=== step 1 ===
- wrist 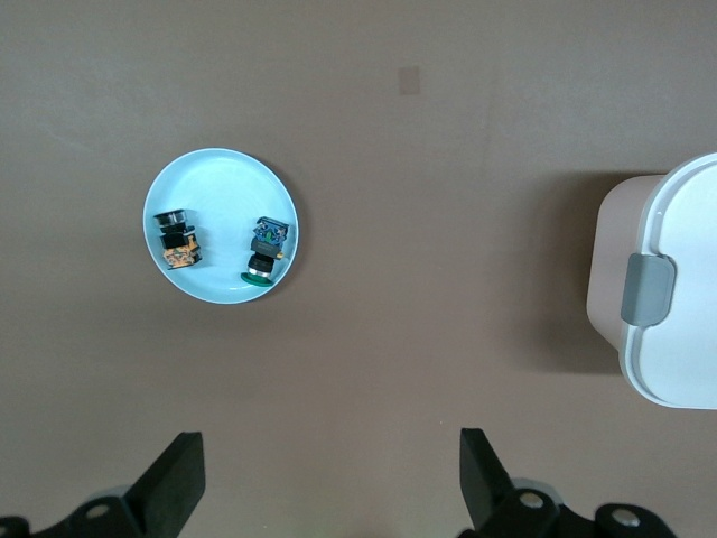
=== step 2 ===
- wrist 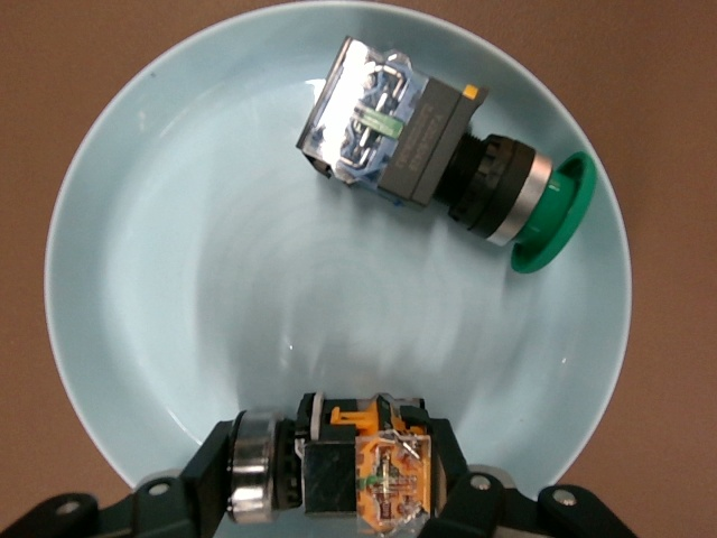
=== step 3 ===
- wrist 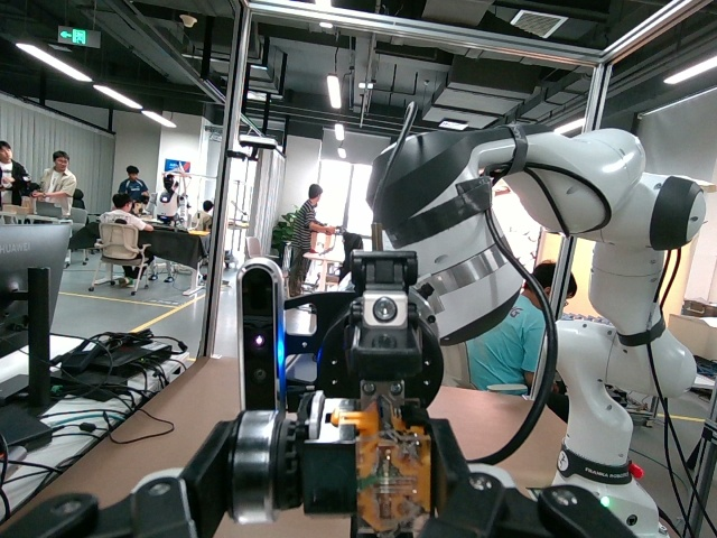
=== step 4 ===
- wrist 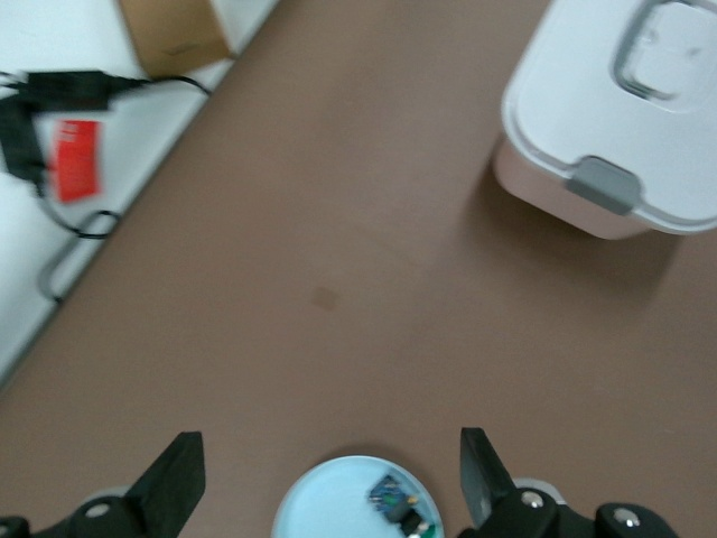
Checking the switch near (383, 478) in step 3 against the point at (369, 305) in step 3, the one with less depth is the switch near (383, 478) in step 3.
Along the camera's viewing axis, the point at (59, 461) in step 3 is 0.825 metres out.
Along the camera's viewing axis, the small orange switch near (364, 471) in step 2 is 0.131 metres out.
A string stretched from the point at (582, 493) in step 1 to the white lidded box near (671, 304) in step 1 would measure 0.366 metres.
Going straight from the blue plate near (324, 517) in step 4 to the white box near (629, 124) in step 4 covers 0.515 metres.
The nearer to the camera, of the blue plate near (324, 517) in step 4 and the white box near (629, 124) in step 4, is the white box.
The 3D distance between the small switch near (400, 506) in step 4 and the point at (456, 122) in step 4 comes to 0.470 metres.
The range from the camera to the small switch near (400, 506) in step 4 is 0.465 metres.
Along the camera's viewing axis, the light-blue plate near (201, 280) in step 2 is 0.153 metres out.
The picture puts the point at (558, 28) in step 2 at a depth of 0.140 metres.
